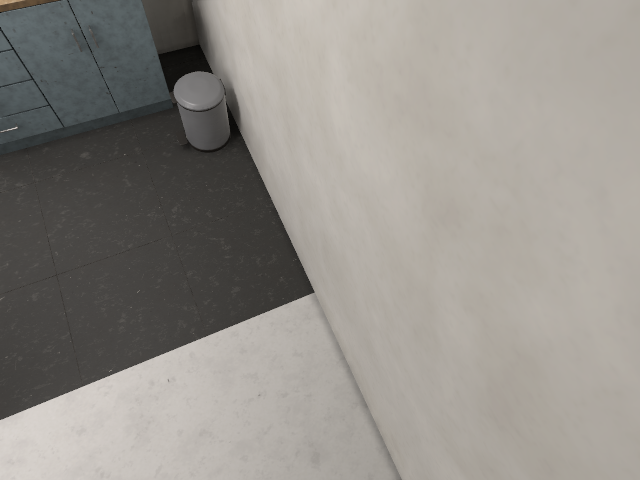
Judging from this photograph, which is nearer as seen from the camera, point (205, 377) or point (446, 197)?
point (446, 197)

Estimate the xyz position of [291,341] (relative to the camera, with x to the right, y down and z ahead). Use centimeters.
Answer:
(-13.4, 47.9, 214.9)

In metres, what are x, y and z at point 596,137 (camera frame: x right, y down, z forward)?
(0.309, -0.115, 0.510)

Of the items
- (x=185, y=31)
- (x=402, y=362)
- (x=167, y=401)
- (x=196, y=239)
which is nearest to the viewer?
(x=402, y=362)

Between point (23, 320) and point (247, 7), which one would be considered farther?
point (23, 320)

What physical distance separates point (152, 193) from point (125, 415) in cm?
110.5

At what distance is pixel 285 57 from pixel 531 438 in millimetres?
1206

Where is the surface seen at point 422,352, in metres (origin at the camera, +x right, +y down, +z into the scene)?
(0.274, 0.300, 1.216)

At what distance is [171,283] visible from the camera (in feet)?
7.28

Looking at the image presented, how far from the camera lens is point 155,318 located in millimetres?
2141

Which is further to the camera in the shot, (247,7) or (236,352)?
(236,352)

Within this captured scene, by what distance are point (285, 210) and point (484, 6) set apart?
1688 millimetres

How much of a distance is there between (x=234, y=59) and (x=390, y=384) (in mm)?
1573

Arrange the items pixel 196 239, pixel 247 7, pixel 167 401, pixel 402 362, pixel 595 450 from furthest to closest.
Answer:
pixel 196 239, pixel 167 401, pixel 247 7, pixel 402 362, pixel 595 450

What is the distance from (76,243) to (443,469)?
193.8 cm

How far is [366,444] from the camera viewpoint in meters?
1.99

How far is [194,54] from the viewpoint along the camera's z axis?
2.87 meters

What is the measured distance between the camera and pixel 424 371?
1251 mm

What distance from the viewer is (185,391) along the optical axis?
2.02 meters

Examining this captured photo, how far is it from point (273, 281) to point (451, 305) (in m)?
1.40

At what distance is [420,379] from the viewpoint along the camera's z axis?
130.3cm

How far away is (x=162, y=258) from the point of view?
2271 millimetres

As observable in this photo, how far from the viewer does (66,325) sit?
209.3 cm
